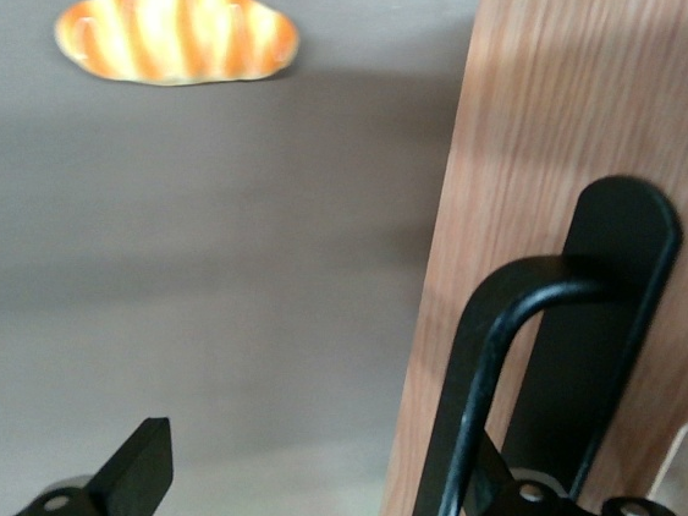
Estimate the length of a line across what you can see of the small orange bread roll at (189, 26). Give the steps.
Real size ≈ 13.6 cm
Opposite edges: (55, 26), (295, 26)
Size in pixels = 295 - 55 = 240 px
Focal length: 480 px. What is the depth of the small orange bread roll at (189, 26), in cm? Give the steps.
Depth = focal length × real size / size in pixels = 480 × 13.6 / 240 = 27.2 cm
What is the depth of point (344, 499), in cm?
49.8
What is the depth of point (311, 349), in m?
0.413
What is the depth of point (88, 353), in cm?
36.9
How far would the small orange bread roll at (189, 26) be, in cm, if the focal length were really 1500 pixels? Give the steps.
Depth = focal length × real size / size in pixels = 1500 × 13.6 / 240 = 85.0 cm
